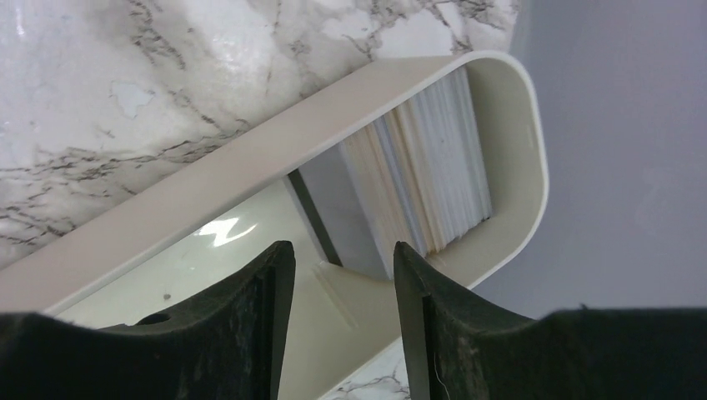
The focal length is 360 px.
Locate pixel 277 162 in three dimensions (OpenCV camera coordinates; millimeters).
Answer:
(-27, -14, 127)

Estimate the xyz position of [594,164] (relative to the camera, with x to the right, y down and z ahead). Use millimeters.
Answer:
(150, -24, 225)

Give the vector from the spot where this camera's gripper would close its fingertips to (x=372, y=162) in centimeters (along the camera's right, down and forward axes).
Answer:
(1.2, -3.6, 0.9)

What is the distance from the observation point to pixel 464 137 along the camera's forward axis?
0.172m

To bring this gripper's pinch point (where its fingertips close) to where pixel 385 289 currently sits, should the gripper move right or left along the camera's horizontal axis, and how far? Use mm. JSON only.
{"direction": "right", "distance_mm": 21}

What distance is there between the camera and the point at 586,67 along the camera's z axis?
0.741ft

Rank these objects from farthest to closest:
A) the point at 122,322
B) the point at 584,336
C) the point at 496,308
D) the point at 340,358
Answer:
1. the point at 122,322
2. the point at 340,358
3. the point at 496,308
4. the point at 584,336

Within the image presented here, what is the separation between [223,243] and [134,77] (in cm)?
9.0

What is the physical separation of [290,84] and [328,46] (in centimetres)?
2.8

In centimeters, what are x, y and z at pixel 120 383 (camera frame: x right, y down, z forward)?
(-3.0, 2.3, 4.6)

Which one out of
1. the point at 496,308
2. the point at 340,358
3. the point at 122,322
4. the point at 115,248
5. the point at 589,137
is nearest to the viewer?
the point at 496,308

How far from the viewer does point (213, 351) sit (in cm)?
6.7

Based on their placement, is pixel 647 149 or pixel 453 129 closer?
pixel 453 129

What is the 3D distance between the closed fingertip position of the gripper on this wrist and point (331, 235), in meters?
0.050

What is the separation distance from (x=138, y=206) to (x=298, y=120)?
0.251 ft

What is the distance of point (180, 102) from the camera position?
0.166 metres

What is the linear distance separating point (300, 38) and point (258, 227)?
0.101m

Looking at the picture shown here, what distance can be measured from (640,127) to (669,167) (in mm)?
27

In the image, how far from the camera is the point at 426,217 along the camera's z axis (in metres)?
0.180

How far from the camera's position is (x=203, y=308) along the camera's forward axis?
0.259 feet

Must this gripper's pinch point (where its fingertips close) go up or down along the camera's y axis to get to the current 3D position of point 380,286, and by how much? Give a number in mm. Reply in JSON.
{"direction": "down", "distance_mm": 25}

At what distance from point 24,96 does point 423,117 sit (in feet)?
0.533

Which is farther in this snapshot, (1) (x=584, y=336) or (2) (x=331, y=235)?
(2) (x=331, y=235)

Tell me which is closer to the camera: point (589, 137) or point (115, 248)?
point (115, 248)

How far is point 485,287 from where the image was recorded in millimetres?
295

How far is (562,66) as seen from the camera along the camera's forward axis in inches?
9.37

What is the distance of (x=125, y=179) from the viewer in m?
0.167
